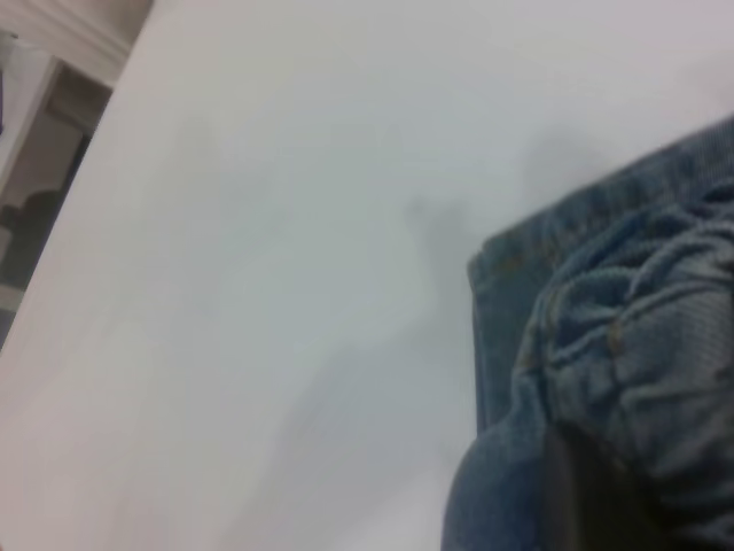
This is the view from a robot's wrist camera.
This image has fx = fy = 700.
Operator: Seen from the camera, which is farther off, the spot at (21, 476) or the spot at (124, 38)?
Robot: The spot at (124, 38), it's more distant.
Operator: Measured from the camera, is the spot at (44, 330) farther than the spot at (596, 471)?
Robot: yes
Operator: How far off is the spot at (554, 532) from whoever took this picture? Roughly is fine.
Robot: Roughly 88 mm.
